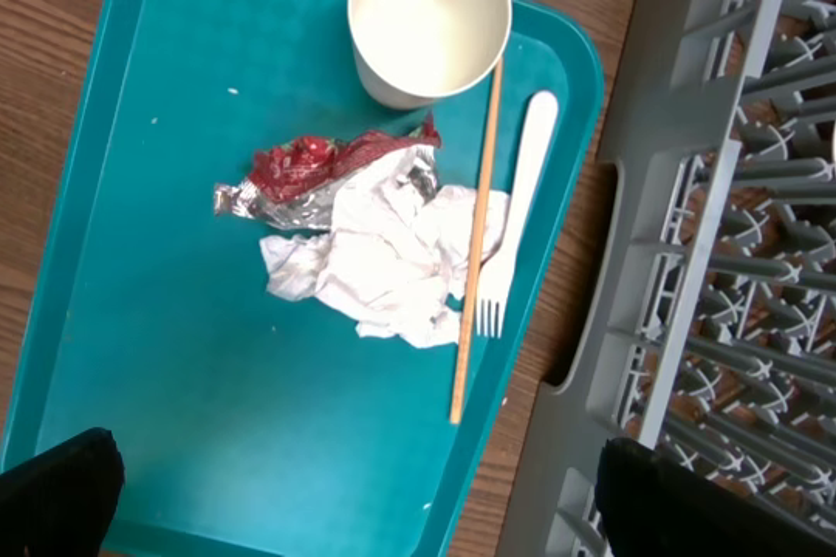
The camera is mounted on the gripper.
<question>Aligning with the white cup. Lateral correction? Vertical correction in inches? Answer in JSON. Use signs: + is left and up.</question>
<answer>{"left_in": -1, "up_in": 3}</answer>
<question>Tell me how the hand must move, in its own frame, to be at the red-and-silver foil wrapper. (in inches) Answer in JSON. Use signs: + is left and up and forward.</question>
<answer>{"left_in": 1, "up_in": 0, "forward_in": 8}</answer>
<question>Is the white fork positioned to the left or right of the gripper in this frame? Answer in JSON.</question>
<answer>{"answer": "right"}</answer>
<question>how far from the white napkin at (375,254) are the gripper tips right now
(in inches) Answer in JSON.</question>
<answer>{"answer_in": 8}</answer>
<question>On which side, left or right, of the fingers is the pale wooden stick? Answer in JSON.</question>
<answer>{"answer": "right"}</answer>
